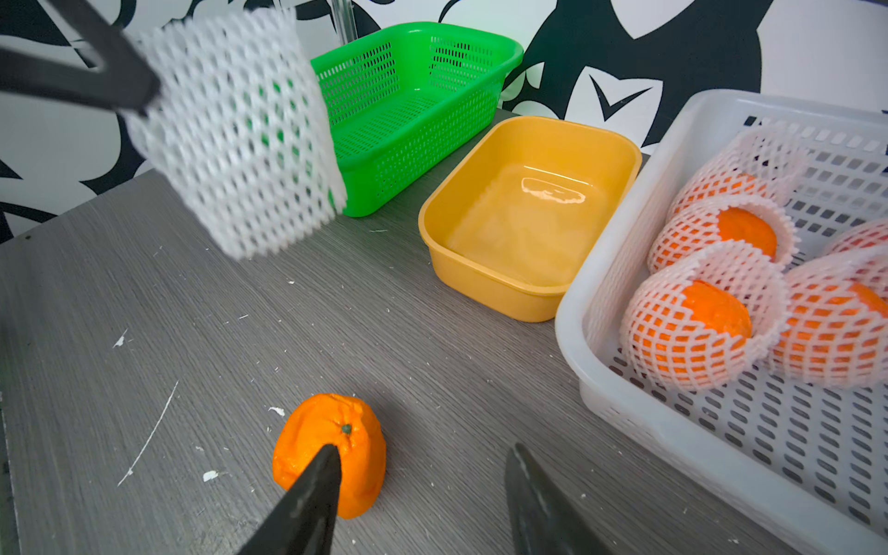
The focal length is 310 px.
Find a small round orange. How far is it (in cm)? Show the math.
Pixel: (337, 421)
Endpoints: (284, 425), (384, 475)
Span in the image = √((384 − 284)² + (475 − 425)²) = 112 px
Real span ≈ 7.1 cm
Depth = focal length × real span / span in the image = 310 × 7.1 / 112 = 19.7 cm
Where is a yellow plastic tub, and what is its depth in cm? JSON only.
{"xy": [516, 214], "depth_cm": 37.4}
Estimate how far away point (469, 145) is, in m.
0.47
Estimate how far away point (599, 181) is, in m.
0.38
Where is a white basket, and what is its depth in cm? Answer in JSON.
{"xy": [784, 444], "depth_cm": 21.3}
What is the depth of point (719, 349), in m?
0.18
